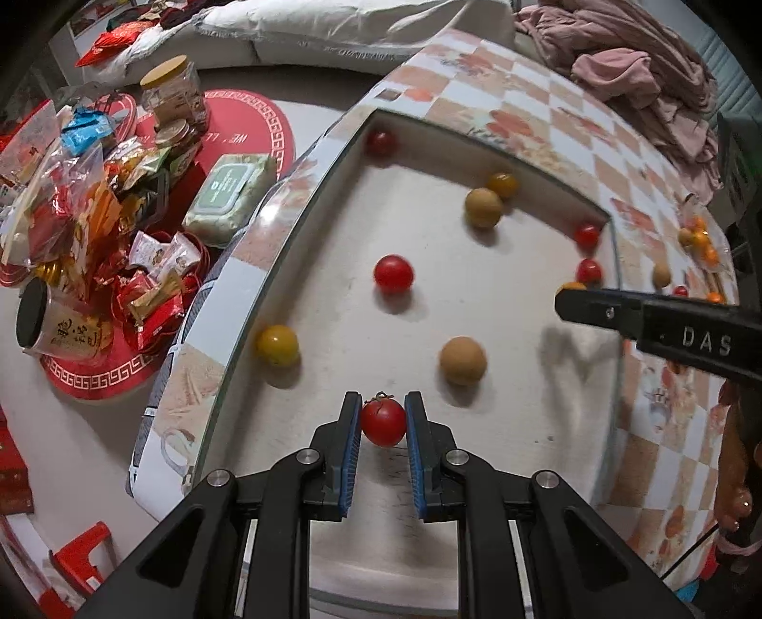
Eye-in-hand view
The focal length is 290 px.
Could a parallel gripper set to 1 cm close around the red cherry tomato located at (382, 415)?
[1] No
[2] Yes
[1]
how far away is the red cherry tomato located at (382, 415) from the camera in this shot
[1] 3.7 cm
[2] 11.3 cm
[3] 5.3 cm
[4] 7.8 cm
[2]
